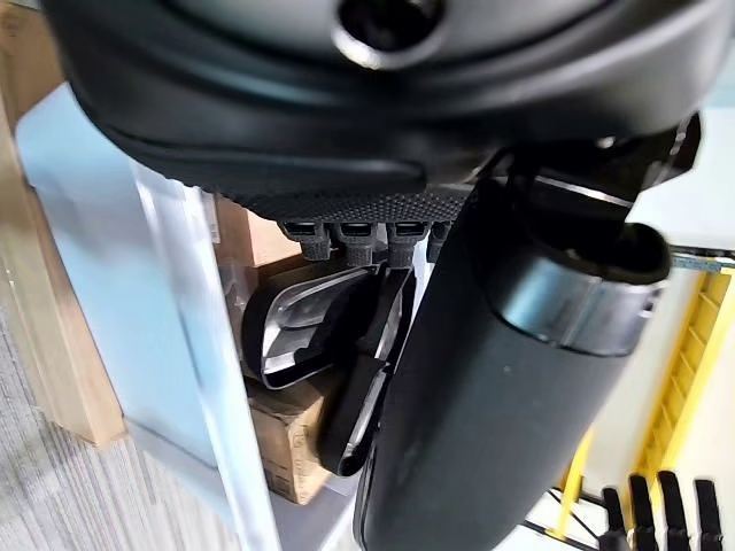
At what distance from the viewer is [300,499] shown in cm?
44.4

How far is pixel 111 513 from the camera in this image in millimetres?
647

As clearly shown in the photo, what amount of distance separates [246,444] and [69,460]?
0.53 m

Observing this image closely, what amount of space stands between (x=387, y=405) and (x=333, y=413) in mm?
392

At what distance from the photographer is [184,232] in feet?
0.68

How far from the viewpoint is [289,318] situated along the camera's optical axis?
0.39 m

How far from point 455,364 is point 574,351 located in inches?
0.67

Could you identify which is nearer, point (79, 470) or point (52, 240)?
point (52, 240)

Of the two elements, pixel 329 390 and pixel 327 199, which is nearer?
pixel 327 199

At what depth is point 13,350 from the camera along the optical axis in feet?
1.59

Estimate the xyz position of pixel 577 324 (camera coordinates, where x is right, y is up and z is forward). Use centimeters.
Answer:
(2.6, -0.4, 4.7)

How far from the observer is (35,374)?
1.656 ft

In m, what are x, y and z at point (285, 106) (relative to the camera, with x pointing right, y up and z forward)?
(-0.013, 0.023, 0.043)

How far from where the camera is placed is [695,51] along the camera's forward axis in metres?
0.04

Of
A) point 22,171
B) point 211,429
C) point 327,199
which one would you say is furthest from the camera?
point 22,171

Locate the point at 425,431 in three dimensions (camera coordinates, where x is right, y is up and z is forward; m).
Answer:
(0.007, -0.025, 0.062)

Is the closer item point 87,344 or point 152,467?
point 87,344

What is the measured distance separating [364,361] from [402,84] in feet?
1.37

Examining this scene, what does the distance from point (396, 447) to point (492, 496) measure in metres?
0.02

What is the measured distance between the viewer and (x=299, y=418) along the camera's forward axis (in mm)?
406

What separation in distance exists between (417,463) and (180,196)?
20.2 cm

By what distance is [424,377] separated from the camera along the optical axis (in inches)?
2.41

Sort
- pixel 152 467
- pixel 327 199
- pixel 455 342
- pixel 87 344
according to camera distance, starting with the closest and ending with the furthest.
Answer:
pixel 455 342 → pixel 327 199 → pixel 87 344 → pixel 152 467
